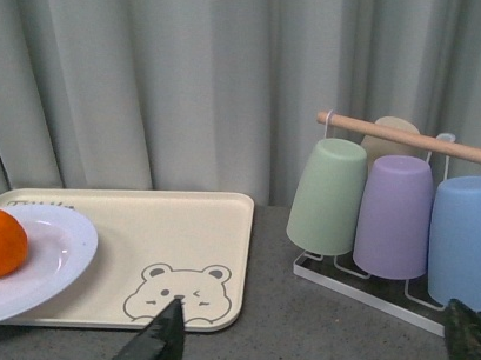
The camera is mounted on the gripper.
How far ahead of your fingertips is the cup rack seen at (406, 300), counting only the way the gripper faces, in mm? 301 mm
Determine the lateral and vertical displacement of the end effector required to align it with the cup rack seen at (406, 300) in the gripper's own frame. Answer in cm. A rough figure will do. Right 14 cm; down 26 cm
